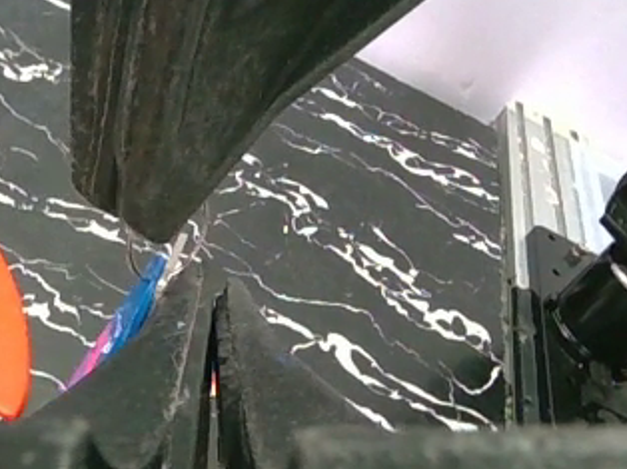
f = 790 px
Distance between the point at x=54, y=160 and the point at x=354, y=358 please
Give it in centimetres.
~19.4 cm
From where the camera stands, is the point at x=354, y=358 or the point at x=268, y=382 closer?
The point at x=268, y=382
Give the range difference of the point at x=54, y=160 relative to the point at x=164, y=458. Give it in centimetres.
~35.0 cm
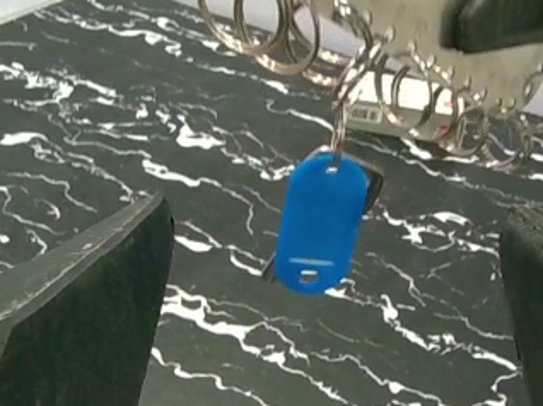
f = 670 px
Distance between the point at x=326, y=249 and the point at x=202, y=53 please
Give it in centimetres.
~54.1 cm
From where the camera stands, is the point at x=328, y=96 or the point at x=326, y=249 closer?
The point at x=326, y=249
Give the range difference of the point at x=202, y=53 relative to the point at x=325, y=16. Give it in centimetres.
~55.0 cm
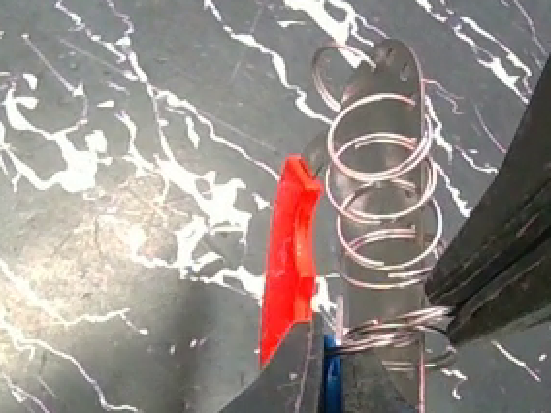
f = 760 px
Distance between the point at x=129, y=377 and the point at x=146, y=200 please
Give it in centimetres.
~6.3 cm
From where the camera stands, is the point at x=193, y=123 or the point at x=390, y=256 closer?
The point at x=390, y=256
